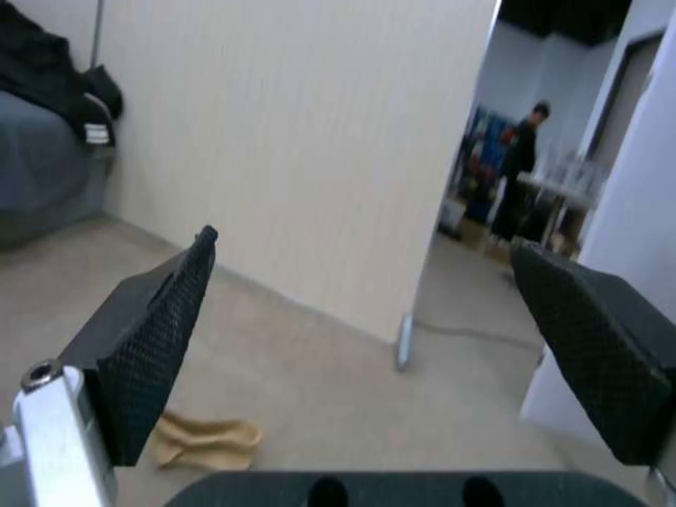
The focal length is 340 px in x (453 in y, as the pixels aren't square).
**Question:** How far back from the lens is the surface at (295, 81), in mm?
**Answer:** Close to 1201 mm.

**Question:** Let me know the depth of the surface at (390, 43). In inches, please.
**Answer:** It's roughly 45.9 in from the lens.

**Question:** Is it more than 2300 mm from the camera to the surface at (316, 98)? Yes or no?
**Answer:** no

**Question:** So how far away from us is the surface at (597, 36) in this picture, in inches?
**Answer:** It's about 217.0 in away.

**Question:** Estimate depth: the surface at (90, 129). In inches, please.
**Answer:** 42.5 in from the camera.

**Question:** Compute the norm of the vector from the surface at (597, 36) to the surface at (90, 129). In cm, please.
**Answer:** 703.4 cm or so.

